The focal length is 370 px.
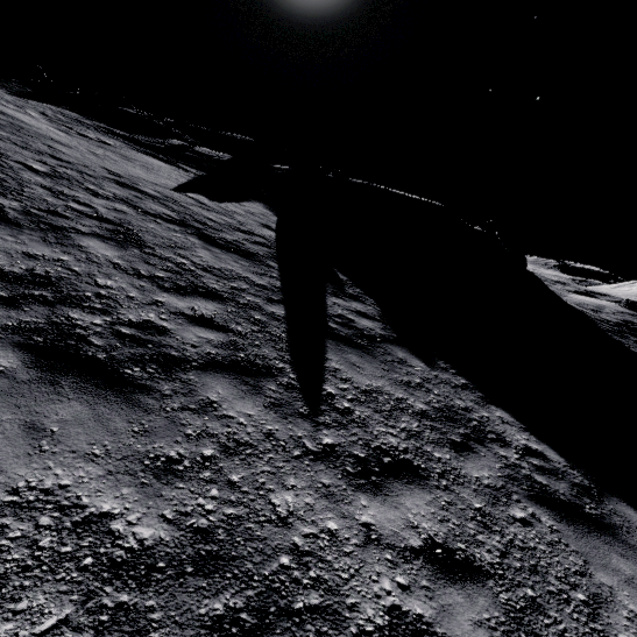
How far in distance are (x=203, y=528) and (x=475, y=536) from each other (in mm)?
2608

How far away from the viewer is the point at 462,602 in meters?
2.84

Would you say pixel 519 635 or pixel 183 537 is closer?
pixel 183 537

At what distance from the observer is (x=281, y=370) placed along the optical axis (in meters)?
5.03

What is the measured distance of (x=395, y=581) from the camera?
280 cm

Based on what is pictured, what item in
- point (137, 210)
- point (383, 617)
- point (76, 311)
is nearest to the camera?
point (383, 617)

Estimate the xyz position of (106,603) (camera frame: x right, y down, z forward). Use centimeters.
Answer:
(-118, 160, 207)

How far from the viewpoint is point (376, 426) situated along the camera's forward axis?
4.65m

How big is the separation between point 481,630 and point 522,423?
4.43 m

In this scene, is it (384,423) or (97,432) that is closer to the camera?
(97,432)

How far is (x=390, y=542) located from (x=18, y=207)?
789 cm

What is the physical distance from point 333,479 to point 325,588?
1052 millimetres

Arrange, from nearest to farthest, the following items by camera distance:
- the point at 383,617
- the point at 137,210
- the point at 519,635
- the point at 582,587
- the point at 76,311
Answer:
the point at 383,617 < the point at 519,635 < the point at 582,587 < the point at 76,311 < the point at 137,210

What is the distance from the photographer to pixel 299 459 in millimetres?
3637

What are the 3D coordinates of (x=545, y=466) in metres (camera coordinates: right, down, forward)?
(3.35, 2.18, 5.31)

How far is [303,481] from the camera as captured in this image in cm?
339

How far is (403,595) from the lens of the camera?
8.94 ft

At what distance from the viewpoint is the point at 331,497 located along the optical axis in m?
3.34

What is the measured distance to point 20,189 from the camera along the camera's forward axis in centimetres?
765

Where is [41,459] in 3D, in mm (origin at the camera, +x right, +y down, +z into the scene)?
(-1987, 1018, 2710)

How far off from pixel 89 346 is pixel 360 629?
3.62 metres

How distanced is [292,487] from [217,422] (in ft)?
3.27

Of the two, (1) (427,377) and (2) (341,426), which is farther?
(1) (427,377)
